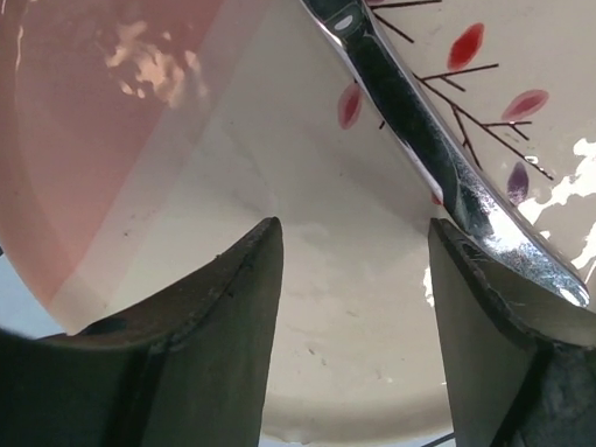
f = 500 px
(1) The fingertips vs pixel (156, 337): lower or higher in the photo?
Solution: Higher.
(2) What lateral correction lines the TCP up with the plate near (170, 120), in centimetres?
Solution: 5.4 centimetres to the left.
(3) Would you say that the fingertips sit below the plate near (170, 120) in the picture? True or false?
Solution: True.
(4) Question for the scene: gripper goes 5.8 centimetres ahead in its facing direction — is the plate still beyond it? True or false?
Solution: False.
